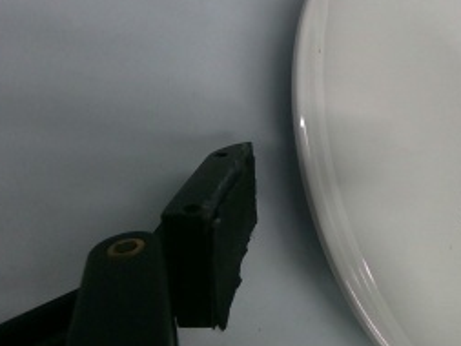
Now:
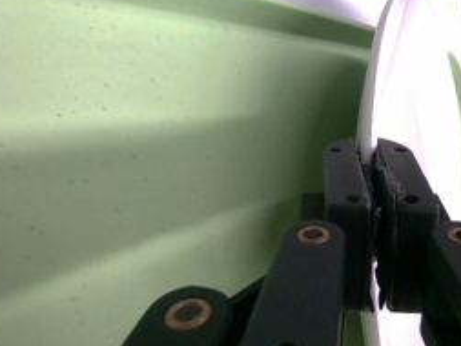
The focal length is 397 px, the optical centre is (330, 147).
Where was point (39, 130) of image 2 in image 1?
out of view
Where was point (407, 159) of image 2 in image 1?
on the gripper
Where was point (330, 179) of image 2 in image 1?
on the gripper
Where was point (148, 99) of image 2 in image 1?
out of view
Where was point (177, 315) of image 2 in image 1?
on the gripper
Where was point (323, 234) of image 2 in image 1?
on the gripper
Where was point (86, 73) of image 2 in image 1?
out of view
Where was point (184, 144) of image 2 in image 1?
out of view
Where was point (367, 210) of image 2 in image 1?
on the gripper
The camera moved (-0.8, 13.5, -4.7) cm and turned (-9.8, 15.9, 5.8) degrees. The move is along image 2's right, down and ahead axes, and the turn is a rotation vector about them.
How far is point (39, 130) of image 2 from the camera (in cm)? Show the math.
In image 1: out of view, so can't triangulate
Depth ≈ 8.1 cm
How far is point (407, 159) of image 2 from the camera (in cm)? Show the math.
In image 1: it moves with the camera, so can't triangulate
Depth ≈ 9.7 cm
